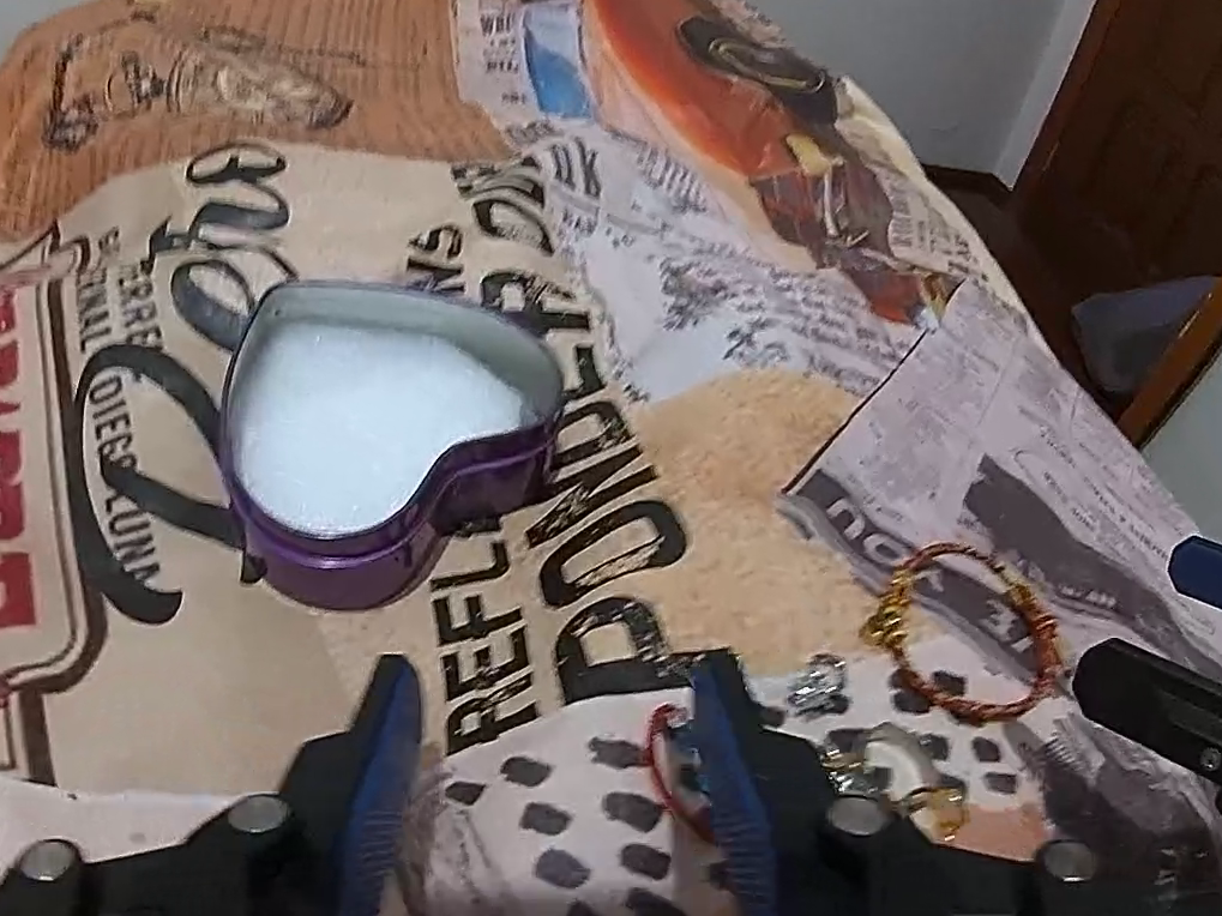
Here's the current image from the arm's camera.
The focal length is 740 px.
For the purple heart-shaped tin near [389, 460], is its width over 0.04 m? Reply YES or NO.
YES

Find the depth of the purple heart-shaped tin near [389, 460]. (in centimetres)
19.4 cm

